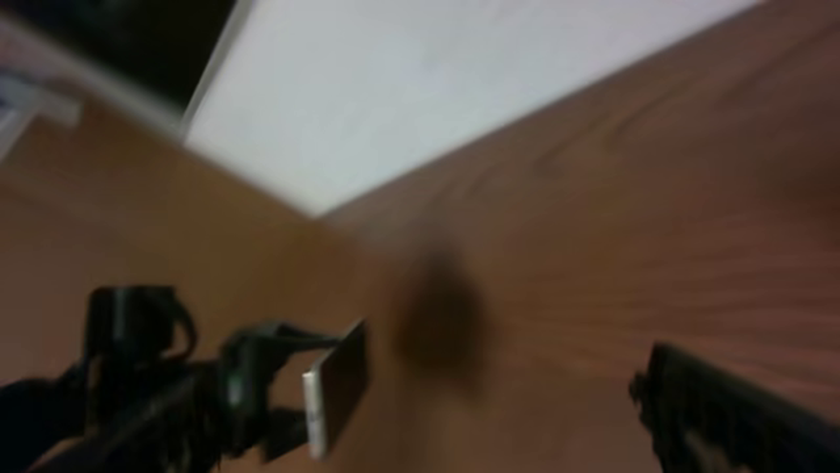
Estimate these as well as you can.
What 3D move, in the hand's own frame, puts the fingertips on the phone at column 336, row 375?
2.6 in left, 7.1 in down, 7.8 in forward.
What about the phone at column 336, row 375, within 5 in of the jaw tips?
No.
